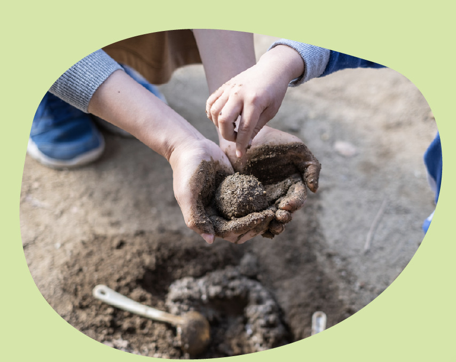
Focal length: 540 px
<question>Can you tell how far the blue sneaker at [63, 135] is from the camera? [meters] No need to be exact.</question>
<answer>0.76</answer>
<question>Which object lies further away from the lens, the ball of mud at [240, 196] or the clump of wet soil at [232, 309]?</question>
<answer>clump of wet soil</answer>
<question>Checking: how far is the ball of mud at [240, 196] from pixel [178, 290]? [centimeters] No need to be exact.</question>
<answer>22</answer>
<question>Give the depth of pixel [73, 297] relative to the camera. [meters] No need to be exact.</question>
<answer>0.68</answer>
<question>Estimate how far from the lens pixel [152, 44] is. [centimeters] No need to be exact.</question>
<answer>67</answer>
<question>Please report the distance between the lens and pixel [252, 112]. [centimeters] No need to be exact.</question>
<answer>54</answer>
